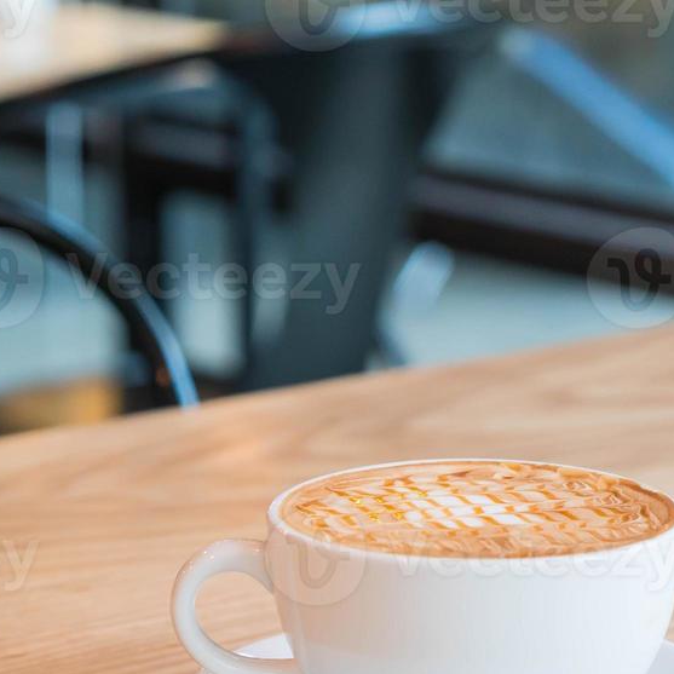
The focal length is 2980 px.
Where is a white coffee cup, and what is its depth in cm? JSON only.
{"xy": [448, 635], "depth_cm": 76.6}
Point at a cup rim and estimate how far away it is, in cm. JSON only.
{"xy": [505, 560], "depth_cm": 76.0}
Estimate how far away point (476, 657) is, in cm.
76.5
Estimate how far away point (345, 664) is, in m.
0.784
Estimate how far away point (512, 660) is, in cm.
76.4
